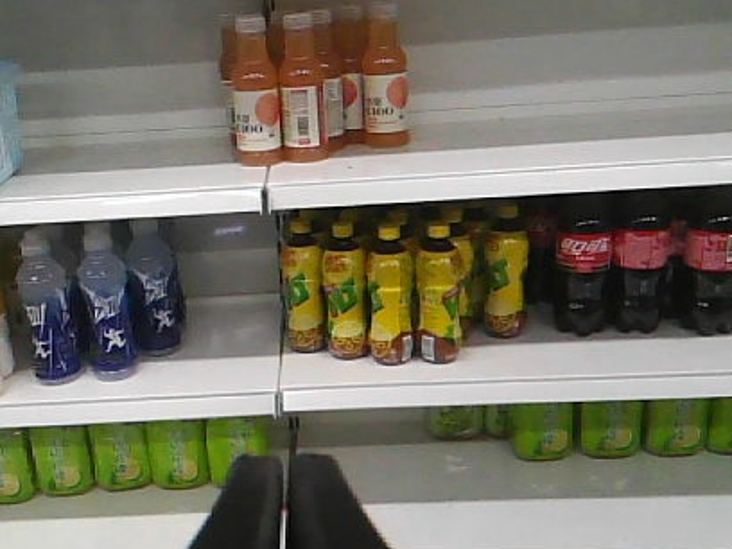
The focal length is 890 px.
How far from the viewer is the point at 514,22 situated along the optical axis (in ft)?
4.676

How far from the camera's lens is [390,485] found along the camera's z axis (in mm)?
1276

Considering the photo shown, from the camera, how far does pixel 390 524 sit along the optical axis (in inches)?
47.60

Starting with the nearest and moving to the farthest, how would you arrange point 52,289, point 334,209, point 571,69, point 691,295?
point 52,289 < point 334,209 < point 691,295 < point 571,69

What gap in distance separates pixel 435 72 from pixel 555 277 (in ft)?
1.258

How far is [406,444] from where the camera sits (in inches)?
53.25

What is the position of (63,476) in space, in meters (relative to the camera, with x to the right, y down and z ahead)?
(-0.433, 0.290, 1.232)

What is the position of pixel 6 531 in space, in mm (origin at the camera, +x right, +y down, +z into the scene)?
(-499, 359, 1187)

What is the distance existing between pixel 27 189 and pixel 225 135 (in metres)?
0.371

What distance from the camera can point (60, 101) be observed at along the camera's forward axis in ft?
4.669

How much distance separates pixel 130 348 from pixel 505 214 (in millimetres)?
518

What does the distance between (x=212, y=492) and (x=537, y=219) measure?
0.633m

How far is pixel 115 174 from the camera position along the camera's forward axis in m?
1.231

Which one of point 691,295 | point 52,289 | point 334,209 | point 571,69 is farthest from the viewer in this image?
point 571,69

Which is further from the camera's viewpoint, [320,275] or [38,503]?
[38,503]

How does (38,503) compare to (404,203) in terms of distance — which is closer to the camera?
(404,203)

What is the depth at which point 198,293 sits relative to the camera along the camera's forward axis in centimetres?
137.4

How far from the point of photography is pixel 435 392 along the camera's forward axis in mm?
1088

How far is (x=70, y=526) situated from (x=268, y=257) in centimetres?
48.6

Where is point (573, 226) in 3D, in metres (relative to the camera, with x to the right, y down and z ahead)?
(0.301, -0.069, 1.339)

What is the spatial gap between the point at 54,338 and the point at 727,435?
1072mm

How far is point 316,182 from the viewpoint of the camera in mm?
1145

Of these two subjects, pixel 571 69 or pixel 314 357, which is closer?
pixel 314 357
